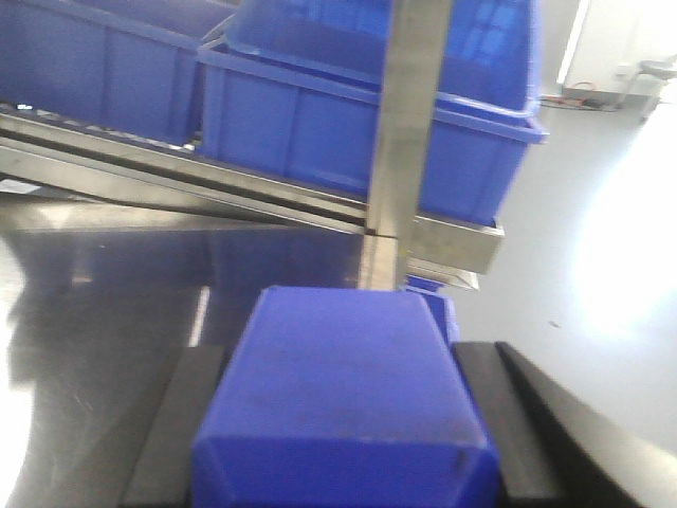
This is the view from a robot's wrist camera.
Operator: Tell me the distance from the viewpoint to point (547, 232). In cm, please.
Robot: It's 250.9 cm away.
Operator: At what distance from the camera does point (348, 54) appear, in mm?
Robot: Somewhere near 976 mm.
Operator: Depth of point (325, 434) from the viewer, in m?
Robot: The camera is 0.072 m from point (325, 434).
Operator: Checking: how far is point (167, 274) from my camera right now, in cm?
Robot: That's 58.0 cm.
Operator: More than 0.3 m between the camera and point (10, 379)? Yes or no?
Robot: yes
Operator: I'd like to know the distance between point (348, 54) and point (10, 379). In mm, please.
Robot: Somewhere around 768 mm.
